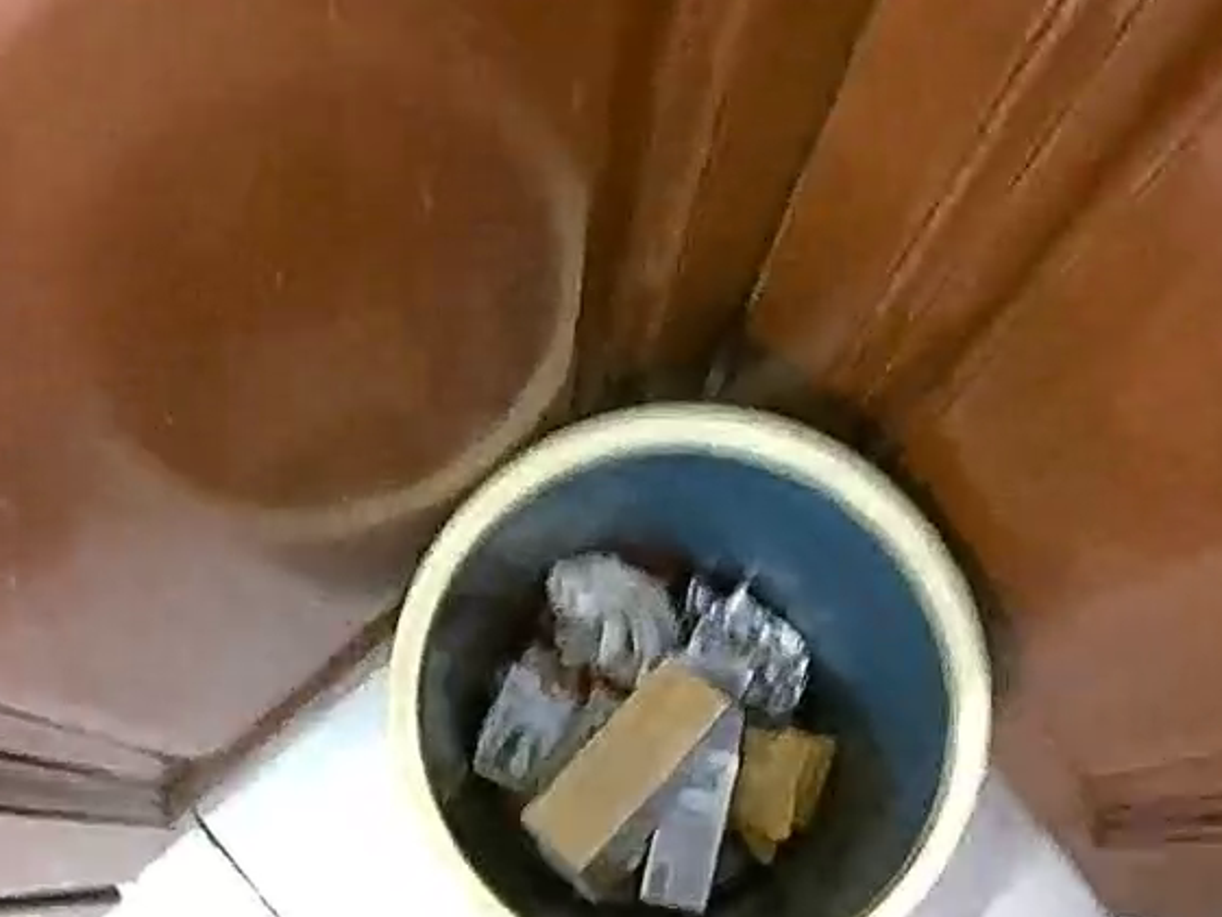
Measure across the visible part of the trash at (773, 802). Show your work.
True size ~ 7.2 cm
Edge pixels: (759, 857), (794, 729)
Size in pixels = sqrt((794 - 759)**2 + (857 - 729)**2) = 133 px
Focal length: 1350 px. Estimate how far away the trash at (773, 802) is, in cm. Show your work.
Distance from the camera = focal length * true size / size in pixels = 1350 * 7.2 / 133 = 73.1 cm
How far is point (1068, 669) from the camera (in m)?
0.578
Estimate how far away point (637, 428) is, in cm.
52.9
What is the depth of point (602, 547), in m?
0.652
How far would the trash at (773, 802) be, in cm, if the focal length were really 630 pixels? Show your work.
Distance from the camera = focal length * true size / size in pixels = 630 * 7.2 / 133 = 34.1 cm
